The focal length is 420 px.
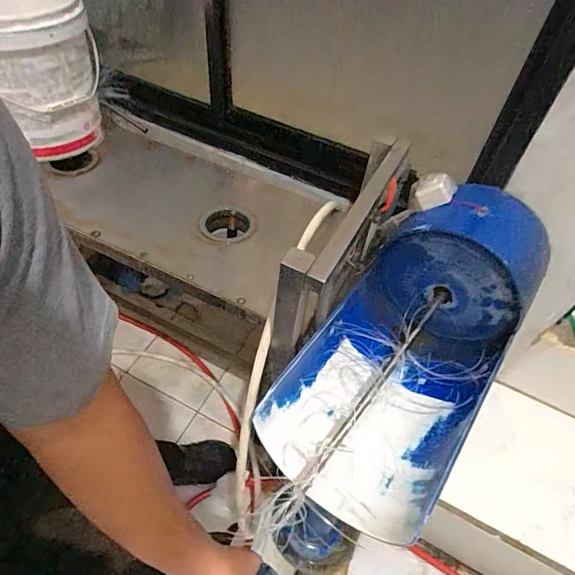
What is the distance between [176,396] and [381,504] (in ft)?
2.953

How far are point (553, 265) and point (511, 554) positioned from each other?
2.526 ft

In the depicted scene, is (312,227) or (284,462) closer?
(284,462)

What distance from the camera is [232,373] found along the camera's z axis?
4.807ft

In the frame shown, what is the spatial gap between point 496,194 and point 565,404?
72.7 centimetres

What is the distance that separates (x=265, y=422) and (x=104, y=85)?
1017 millimetres

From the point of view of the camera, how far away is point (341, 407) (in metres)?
0.818

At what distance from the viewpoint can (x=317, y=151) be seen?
1.064 m

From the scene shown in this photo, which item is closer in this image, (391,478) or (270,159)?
(391,478)

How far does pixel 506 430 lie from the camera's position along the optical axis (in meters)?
1.080

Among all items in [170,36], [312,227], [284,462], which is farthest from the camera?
[170,36]

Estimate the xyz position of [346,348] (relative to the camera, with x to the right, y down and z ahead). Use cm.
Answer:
(11.8, 12.1, 83.9)

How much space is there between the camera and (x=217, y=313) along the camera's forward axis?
158.5 centimetres

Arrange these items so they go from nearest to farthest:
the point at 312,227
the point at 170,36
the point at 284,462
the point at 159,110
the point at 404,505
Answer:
the point at 404,505 < the point at 284,462 < the point at 312,227 < the point at 170,36 < the point at 159,110

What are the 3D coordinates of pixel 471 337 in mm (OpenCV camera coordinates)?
(380, 103, 873)

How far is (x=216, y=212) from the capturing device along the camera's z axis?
3.162ft

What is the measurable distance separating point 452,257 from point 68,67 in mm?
882

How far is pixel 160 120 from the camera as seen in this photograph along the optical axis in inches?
46.38

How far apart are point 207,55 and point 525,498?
1.337m

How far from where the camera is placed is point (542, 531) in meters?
1.000

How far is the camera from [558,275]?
946 mm

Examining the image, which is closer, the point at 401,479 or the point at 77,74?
the point at 401,479

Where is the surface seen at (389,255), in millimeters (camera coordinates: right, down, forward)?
(209, -65, 868)
